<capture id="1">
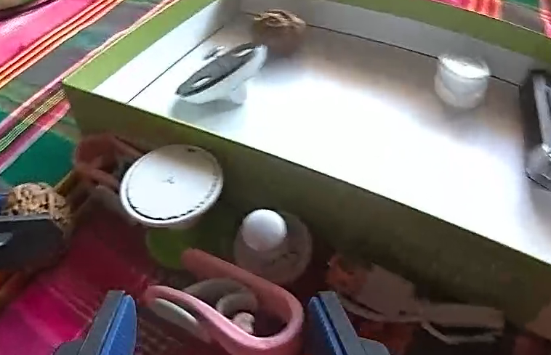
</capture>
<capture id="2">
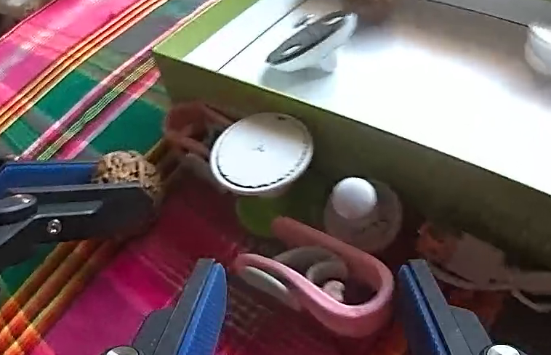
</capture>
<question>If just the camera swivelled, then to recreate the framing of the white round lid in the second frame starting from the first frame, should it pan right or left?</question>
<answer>left</answer>
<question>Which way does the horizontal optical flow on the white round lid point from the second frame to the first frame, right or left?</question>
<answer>left</answer>
